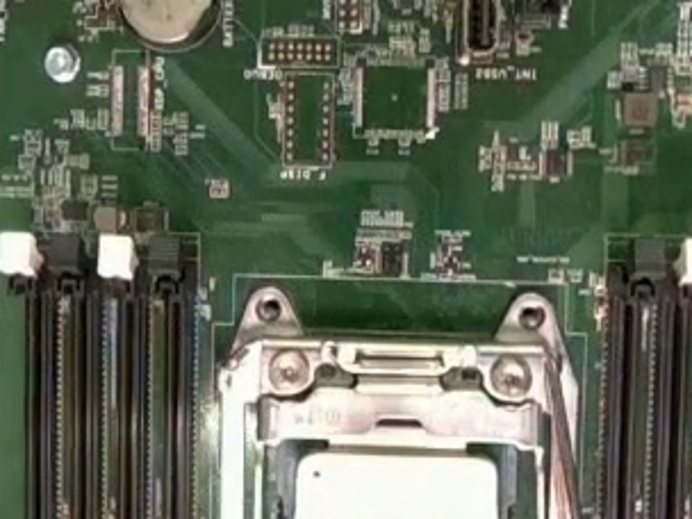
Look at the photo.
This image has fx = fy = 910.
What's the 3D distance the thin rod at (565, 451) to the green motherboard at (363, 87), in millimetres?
87
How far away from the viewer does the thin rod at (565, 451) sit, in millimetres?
191
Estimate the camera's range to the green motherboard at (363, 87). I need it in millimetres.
190
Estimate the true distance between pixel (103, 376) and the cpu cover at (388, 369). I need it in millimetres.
61
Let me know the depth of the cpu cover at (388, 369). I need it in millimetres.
192
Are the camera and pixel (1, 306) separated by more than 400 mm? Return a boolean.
False
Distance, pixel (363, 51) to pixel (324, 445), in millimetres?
84
